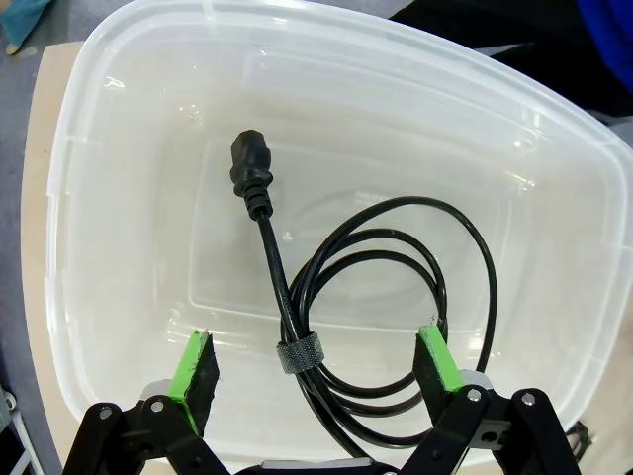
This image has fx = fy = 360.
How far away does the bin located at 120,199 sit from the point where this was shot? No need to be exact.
17 centimeters
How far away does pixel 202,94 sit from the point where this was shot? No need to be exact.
20 centimeters
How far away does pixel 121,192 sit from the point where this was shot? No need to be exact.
17 centimeters
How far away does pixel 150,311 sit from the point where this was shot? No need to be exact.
23 centimeters
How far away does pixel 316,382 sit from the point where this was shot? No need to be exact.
14 centimeters
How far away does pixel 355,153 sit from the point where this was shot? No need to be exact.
24 centimeters
